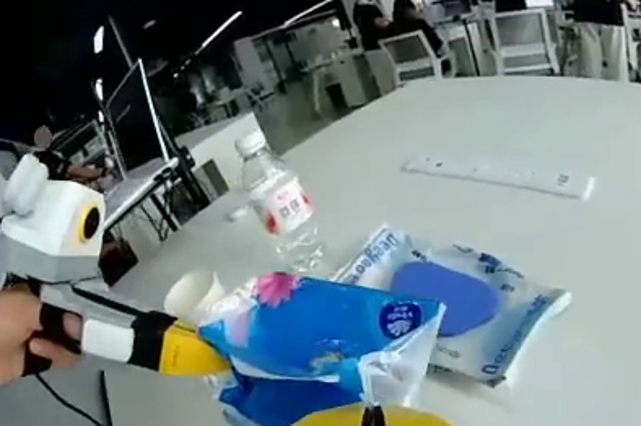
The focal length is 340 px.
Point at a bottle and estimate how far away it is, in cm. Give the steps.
Position in the image: (275, 192)
Edge pixels: (259, 214), (302, 191)
Size in pixels = √((302 - 259)² + (214 - 191)²) = 49 px
Physical size ≈ 5.3 cm
Depth = focal length · physical size / size in pixels = 340 · 5.3 / 49 = 36.8 cm
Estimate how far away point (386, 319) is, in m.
0.16
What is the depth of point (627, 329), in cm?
20.8
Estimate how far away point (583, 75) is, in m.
1.97
